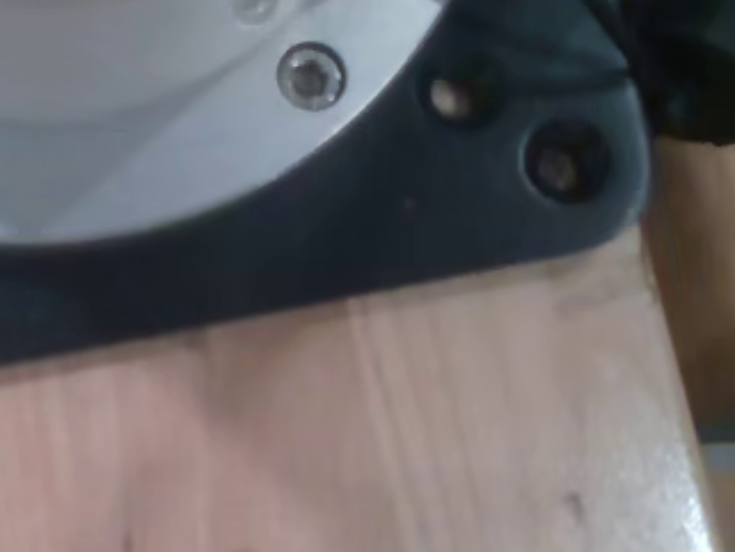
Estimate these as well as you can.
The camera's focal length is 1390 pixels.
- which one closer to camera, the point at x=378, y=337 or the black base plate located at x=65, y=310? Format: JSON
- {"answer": "black base plate located at x=65, y=310"}
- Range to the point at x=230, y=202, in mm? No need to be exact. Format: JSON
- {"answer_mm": 165}
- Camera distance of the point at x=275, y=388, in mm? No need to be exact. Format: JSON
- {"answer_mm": 186}
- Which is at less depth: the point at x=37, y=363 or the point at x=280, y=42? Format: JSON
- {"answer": "point at x=280, y=42"}
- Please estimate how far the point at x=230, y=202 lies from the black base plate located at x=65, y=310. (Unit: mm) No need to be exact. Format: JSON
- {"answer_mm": 23}
